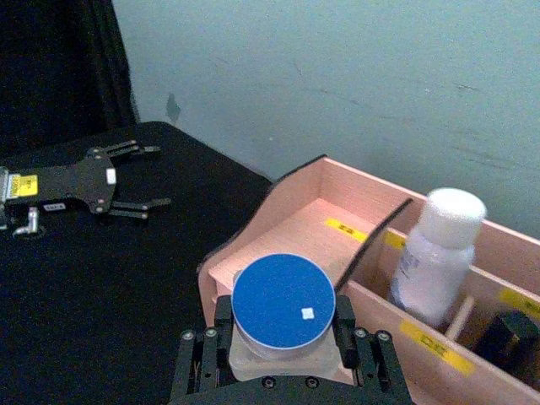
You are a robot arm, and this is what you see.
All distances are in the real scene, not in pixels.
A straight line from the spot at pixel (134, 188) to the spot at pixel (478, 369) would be 537 millimeters long.
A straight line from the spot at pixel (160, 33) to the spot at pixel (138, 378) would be 654 millimeters long.
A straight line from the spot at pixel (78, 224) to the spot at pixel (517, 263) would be 543 millimeters long.
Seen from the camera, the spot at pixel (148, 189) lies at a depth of 577 millimeters.
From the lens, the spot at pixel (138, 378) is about 307 millimeters away.
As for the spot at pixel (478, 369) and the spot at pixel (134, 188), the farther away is the spot at pixel (134, 188).
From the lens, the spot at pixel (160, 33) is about 691 millimeters away.
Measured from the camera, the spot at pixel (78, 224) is 497 millimeters away.
